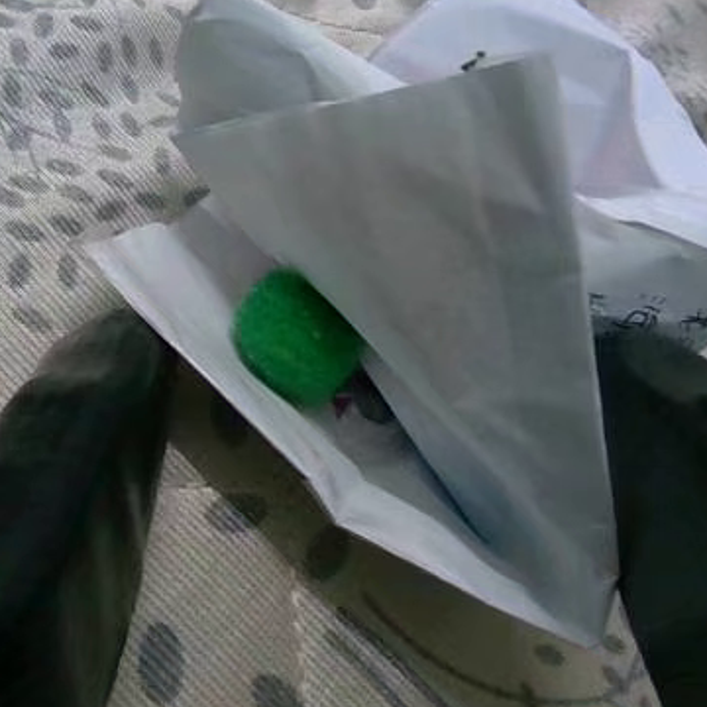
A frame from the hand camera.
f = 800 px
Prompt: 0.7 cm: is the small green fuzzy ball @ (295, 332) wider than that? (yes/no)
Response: Yes.

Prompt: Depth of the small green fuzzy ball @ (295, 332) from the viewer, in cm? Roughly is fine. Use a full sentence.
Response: Along the camera's viewing axis, the small green fuzzy ball @ (295, 332) is 10 cm out.

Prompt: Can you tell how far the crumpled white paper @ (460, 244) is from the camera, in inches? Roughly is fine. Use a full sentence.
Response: The crumpled white paper @ (460, 244) appears at a camera distance of 3 in.

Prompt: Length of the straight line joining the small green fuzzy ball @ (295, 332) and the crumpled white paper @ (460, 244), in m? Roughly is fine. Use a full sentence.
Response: Measured in 3D, the distance from the small green fuzzy ball @ (295, 332) to the crumpled white paper @ (460, 244) is 0.03 m.

